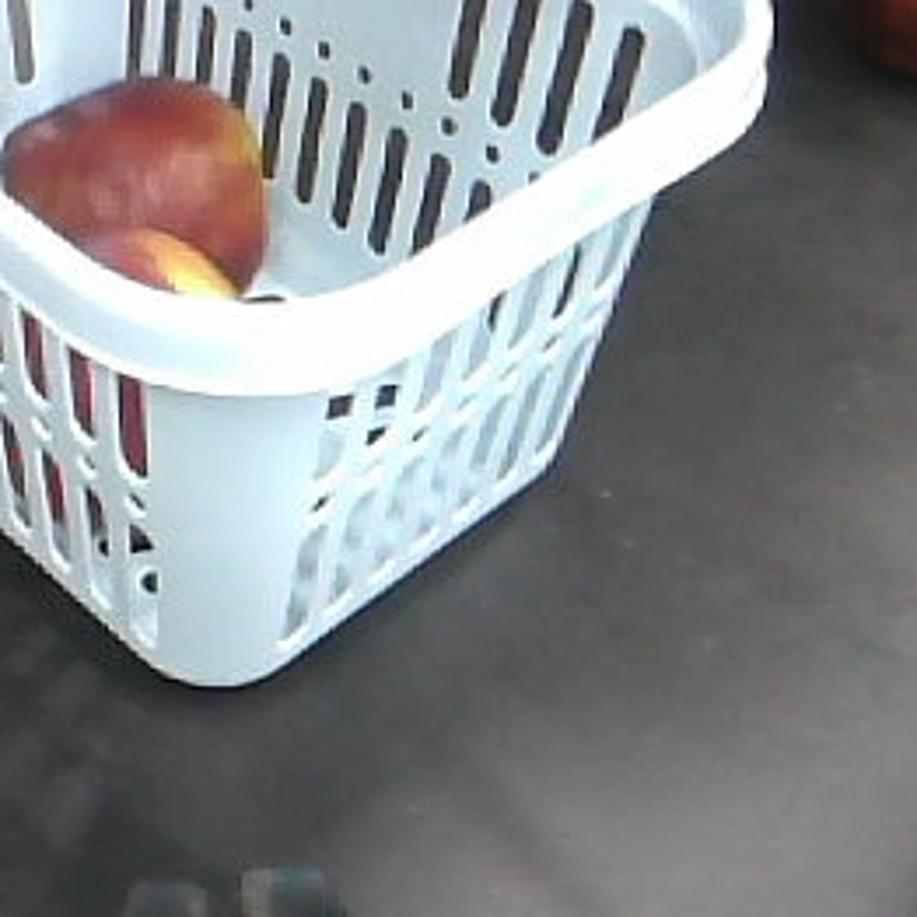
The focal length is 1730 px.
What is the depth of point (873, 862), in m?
0.43
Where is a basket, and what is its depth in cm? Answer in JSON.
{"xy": [421, 166], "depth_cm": 49.9}
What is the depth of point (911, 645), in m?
0.47
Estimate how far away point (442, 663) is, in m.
0.46
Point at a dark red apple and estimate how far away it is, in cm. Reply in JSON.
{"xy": [148, 148], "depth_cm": 49.9}
